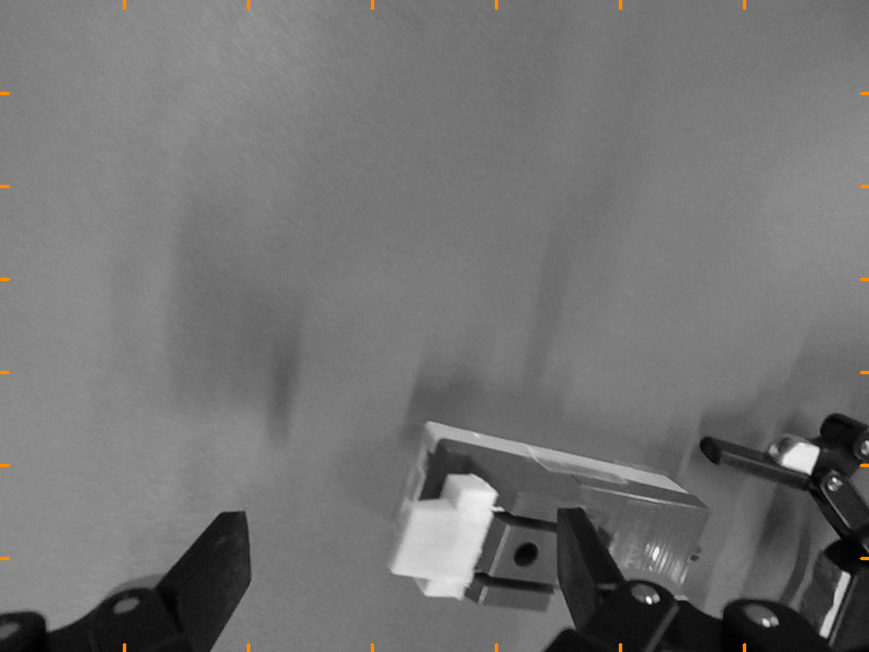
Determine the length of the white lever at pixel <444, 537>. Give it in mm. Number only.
40
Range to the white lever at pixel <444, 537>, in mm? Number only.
161
